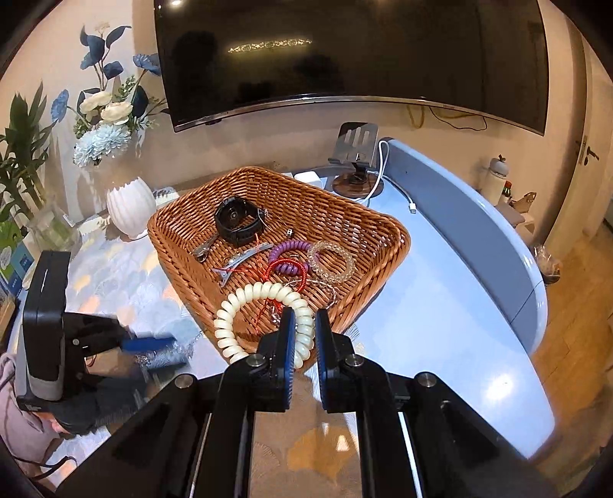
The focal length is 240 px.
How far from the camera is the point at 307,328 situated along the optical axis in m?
0.125

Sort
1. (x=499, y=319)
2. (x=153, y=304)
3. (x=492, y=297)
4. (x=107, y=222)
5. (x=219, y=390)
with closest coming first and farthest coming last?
(x=219, y=390)
(x=499, y=319)
(x=492, y=297)
(x=153, y=304)
(x=107, y=222)

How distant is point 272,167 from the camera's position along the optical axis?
0.452 m

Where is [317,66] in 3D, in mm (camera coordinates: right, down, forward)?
(17, -276, 263)

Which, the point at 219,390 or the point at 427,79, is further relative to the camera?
the point at 427,79

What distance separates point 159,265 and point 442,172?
431 millimetres

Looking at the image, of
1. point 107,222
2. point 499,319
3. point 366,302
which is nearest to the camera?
point 366,302

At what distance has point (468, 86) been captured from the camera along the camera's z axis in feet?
0.955

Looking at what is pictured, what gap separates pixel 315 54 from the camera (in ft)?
0.817

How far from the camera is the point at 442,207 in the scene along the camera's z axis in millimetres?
291

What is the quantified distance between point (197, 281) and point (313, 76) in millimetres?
316

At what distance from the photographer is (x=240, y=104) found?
284 mm

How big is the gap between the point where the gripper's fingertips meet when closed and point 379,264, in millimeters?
82

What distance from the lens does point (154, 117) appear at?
31.7cm

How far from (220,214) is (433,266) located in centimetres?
27.6

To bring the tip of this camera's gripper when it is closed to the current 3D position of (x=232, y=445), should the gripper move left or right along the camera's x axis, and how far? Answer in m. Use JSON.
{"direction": "left", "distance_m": 0.019}

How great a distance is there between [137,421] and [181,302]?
231mm

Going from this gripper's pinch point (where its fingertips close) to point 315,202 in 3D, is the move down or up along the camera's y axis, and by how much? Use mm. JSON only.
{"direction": "up", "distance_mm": 101}

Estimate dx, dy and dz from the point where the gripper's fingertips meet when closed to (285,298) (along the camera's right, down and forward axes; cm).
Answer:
(-1.3, -1.1, 0.7)

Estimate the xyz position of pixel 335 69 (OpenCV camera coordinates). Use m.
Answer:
(0.044, -0.277, 0.270)

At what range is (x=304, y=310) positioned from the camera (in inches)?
5.19

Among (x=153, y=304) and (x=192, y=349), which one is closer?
(x=192, y=349)

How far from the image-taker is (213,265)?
26.8cm

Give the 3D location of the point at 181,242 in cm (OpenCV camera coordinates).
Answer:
(-17.9, -1.7, 30.5)

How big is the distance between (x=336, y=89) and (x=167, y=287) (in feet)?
1.225

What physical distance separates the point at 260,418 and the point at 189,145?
0.474 m
